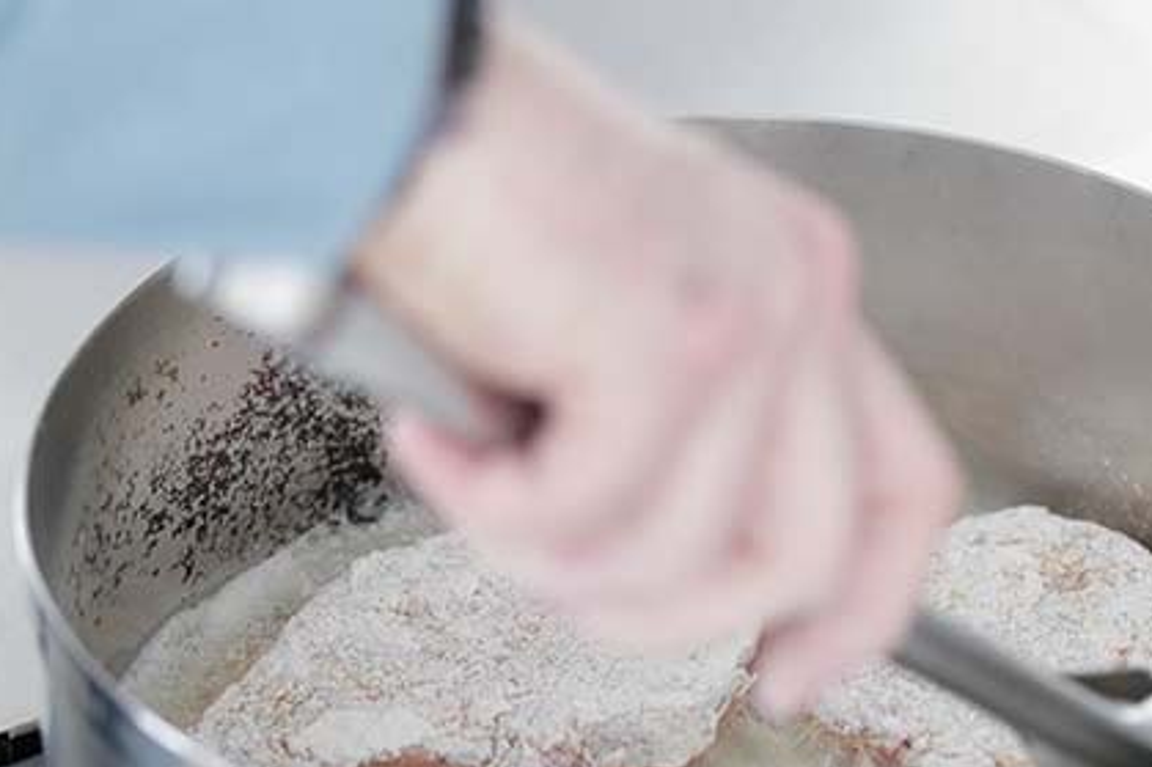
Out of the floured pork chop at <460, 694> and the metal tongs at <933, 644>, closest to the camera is the metal tongs.
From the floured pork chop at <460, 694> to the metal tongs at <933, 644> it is 7.7 in.
